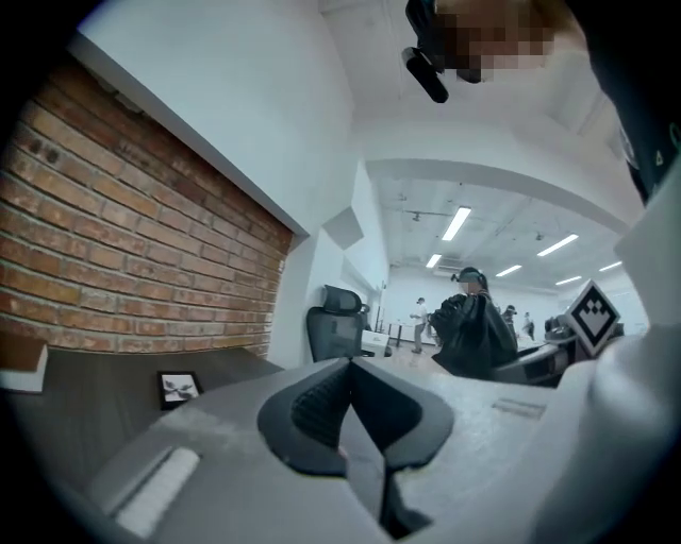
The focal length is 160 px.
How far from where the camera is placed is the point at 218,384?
1.097 ft

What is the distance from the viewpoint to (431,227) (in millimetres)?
3500

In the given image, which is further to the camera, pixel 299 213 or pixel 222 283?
pixel 299 213

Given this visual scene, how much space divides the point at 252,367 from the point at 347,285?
5.410 feet

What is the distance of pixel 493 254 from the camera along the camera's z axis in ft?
11.617

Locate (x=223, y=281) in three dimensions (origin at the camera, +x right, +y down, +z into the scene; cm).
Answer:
(-49.7, 2.2, 57.3)

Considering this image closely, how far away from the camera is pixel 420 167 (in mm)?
1039

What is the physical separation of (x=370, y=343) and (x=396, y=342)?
335.0 cm

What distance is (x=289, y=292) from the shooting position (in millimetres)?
872

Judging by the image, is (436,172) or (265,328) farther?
(436,172)

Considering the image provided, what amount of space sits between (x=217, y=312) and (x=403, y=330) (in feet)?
15.389

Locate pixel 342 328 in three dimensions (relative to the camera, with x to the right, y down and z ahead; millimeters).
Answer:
(-13, 336, 980)

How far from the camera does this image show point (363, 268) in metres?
2.139

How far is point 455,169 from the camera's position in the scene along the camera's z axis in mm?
949

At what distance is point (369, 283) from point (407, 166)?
1744 mm

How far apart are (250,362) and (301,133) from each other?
1110 millimetres

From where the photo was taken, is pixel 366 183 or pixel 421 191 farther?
pixel 421 191

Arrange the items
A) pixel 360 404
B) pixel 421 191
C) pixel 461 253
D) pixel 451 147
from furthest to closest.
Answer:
pixel 461 253
pixel 421 191
pixel 451 147
pixel 360 404

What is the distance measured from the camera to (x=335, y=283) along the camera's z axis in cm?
117.0

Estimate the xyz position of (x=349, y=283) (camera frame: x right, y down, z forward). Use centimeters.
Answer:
(7.2, 9.9, 213.0)

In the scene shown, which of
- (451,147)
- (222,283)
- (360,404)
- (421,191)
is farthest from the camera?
(421,191)

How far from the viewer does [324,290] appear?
3.176 ft

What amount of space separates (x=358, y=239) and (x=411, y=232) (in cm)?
322.4
